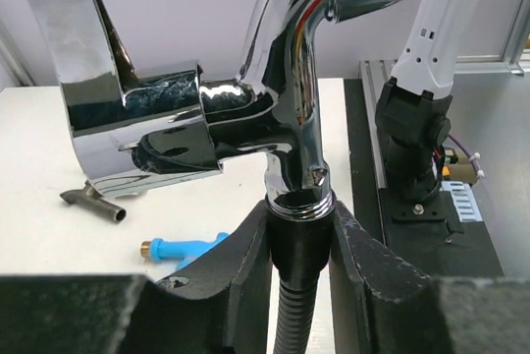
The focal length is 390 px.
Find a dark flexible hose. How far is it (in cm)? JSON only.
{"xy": [295, 311], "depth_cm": 13.2}
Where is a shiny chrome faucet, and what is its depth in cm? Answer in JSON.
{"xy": [164, 129], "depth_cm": 9.0}
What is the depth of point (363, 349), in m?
0.062
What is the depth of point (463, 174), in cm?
55.7
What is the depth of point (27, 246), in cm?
50.5
